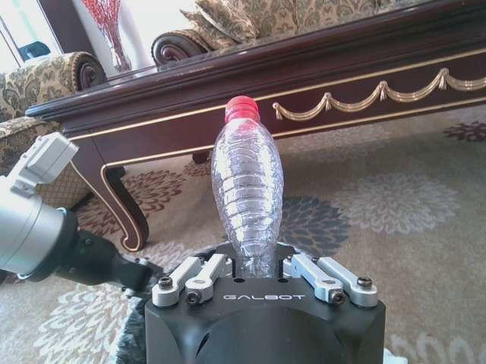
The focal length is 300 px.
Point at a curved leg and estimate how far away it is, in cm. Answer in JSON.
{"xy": [103, 181], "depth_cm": 86.8}
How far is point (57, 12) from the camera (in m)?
2.448
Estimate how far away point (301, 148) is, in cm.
142.4
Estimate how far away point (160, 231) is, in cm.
105.5
